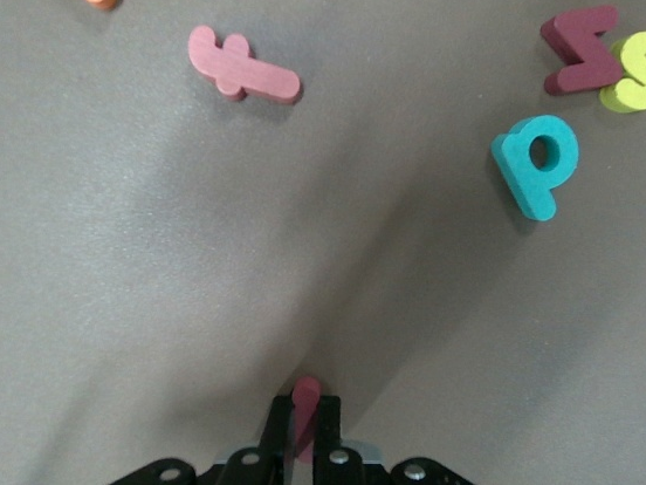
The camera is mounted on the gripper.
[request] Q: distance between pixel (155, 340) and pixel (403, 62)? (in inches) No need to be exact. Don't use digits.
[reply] Five inches.
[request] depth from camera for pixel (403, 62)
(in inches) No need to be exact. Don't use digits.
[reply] Six inches.
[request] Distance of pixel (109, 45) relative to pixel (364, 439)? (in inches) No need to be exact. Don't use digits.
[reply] Six inches.
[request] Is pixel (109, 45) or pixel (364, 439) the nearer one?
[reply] Pixel (109, 45).
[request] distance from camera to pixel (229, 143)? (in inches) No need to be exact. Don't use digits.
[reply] Six inches.
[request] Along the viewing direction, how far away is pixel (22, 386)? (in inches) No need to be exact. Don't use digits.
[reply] Six inches.
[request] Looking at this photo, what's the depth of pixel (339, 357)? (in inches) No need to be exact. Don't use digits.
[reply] Six inches.
